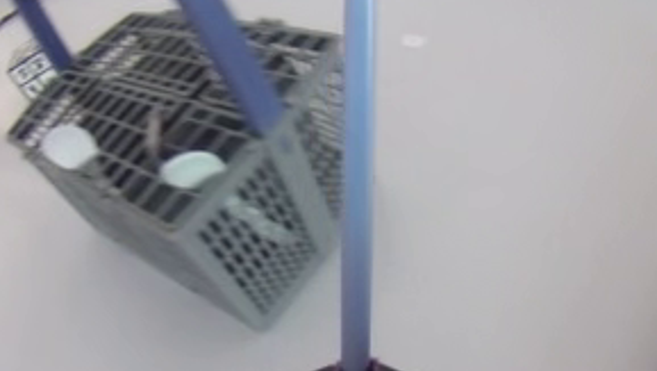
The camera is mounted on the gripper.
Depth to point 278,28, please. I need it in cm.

30.6

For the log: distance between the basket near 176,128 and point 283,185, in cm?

6.6

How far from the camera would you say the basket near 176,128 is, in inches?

10.6

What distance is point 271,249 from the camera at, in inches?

11.4

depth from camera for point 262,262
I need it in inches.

11.2

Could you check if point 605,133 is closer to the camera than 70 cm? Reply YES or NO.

YES

